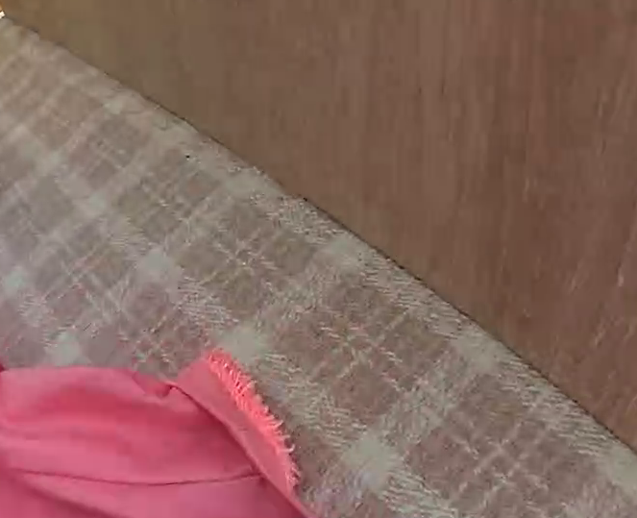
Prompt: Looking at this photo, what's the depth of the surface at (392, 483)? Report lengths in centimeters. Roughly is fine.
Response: 15 cm.

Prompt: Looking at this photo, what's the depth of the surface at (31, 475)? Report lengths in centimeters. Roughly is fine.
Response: 16 cm.

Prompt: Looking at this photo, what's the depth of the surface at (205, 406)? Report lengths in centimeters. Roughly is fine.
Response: 17 cm.

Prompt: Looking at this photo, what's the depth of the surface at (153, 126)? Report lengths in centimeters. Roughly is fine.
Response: 27 cm.

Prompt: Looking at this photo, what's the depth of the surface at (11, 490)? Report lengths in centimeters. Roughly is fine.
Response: 17 cm.

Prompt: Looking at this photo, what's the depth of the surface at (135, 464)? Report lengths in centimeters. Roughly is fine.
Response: 16 cm.

